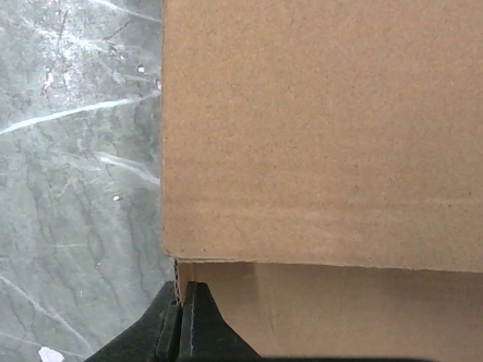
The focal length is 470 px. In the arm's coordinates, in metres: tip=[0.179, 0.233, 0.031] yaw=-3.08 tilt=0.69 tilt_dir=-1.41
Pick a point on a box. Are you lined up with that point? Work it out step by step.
Box: pixel (410, 117)
Spot straight below the gripper: (196, 274)
Offset right in the picture ≈ 0.052 m
Offset up in the picture ≈ 0.051 m
Picture right, in the arm's axes = (cos(yaw), sin(yaw)) = (cos(-3.08), sin(-3.08)) = (-0.998, -0.062)
Picture up, in the arm's axes = (-sin(yaw), cos(yaw)) = (0.062, -0.998)
Move = offset right × picture right + offset up × picture up = 0.052 × (-0.998, -0.062) + 0.051 × (0.062, -0.998) = (-0.049, -0.054) m
New position = tip + move = (0.179, 0.233) + (-0.049, -0.054) = (0.130, 0.179) m
Length of the move = √((-0.049)² + (-0.054)²) = 0.073 m
Lined up (within 0.02 m)? 0.073 ≥ 0.02, so no
